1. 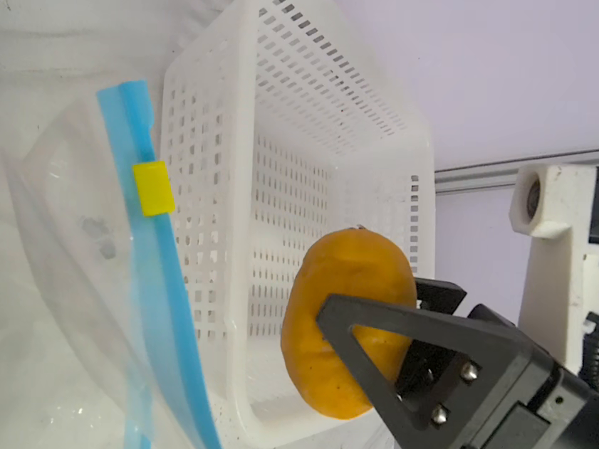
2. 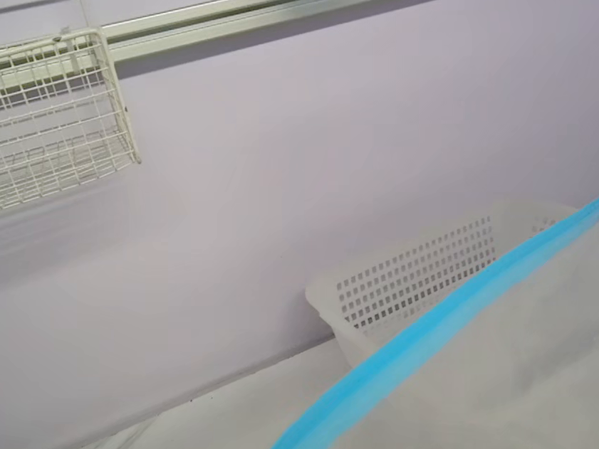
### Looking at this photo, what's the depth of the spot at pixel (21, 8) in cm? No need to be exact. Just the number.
41

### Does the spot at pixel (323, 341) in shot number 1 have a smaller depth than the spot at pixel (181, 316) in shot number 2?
Yes.

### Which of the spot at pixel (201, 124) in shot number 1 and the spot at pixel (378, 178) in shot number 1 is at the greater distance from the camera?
spot at pixel (378, 178) in shot number 1

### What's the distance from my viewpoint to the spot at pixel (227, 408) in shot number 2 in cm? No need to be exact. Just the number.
55

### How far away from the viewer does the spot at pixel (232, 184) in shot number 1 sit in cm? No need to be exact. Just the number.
24

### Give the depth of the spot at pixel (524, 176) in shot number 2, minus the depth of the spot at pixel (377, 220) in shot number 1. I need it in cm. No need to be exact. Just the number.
18

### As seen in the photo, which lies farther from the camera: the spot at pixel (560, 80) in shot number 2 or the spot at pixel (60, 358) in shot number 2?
spot at pixel (560, 80) in shot number 2

